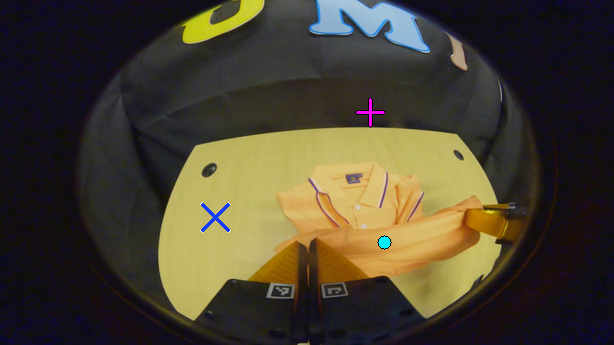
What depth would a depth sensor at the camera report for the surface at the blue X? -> 0.319 meters
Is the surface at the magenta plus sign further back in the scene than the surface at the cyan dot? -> yes
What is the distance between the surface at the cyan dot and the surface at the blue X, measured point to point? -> 0.361 meters
